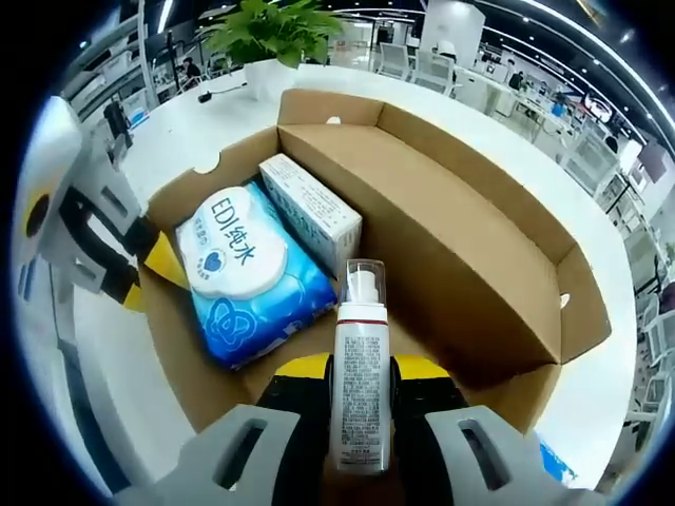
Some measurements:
Query: Distance of pixel column 340, row 129 relative to the pump bottle at pixel column 360, row 385?
1) 235 mm 2) 433 mm
Result: 1)
Query: Less than 400 mm between the lens and pixel column 340, row 129?
1) Yes 2) No
Result: 1)
Query: depth from camera for the pump bottle at pixel column 360, row 385
1) 92 mm 2) 386 mm 3) 791 mm 4) 188 mm
Result: 1)
